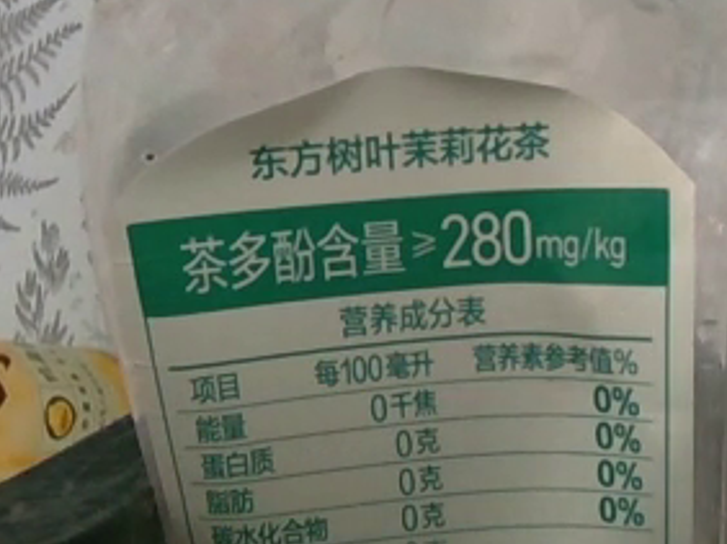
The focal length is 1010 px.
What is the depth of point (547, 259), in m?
0.074
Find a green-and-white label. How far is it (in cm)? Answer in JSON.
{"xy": [413, 279], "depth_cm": 7.4}
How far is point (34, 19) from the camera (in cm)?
46.9
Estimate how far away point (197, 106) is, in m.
0.071
